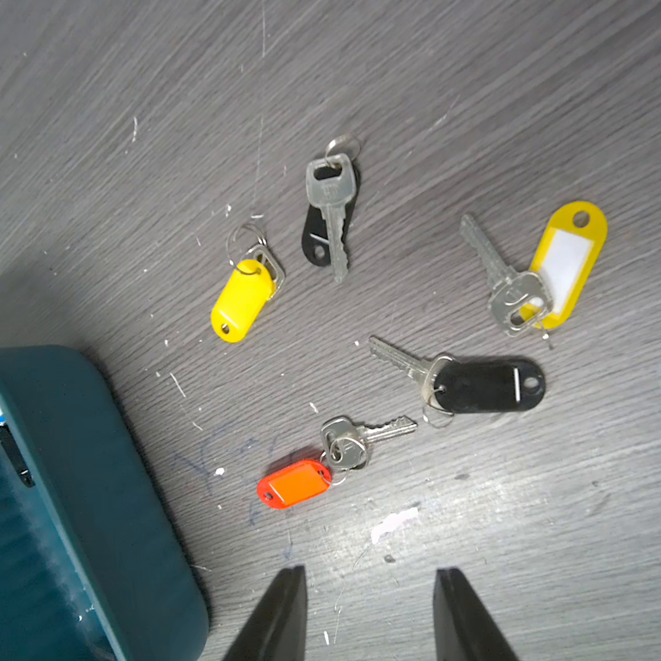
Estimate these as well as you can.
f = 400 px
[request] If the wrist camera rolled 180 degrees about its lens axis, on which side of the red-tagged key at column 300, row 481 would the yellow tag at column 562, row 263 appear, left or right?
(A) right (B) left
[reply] (B)
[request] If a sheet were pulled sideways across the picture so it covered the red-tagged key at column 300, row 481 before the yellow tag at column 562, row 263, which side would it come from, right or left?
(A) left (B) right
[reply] (A)
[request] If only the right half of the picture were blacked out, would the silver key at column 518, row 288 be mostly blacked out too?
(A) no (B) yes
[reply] (B)
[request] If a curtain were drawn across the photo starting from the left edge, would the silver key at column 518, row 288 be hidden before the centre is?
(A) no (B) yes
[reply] (A)
